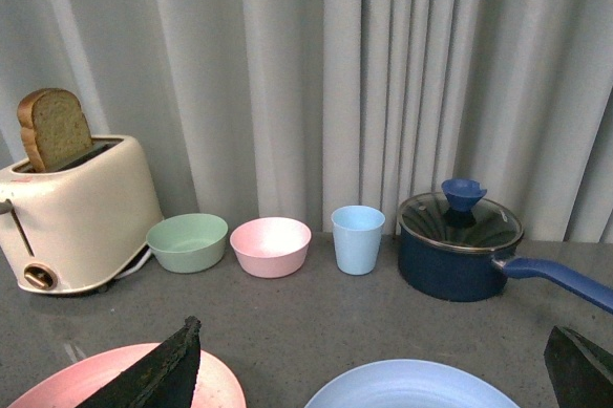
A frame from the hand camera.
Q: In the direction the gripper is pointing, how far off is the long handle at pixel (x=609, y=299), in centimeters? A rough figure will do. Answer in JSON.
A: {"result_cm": 25}
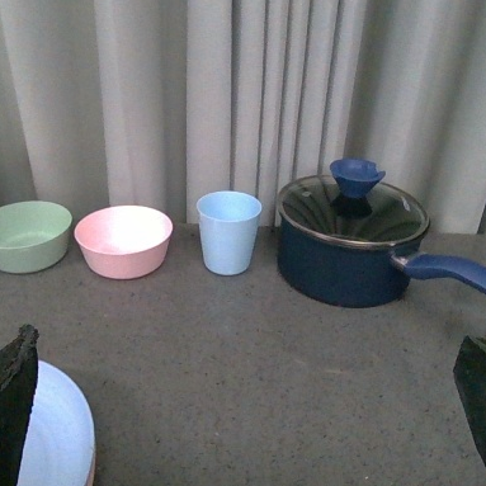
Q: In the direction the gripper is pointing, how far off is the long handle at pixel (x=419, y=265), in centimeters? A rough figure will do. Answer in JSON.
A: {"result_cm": 34}
